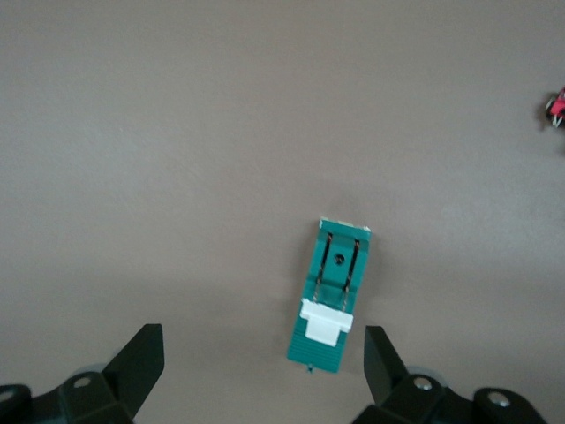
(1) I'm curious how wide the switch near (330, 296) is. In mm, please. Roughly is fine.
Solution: 42
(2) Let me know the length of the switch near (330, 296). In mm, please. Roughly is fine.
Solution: 123
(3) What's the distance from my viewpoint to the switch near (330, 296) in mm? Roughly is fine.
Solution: 262
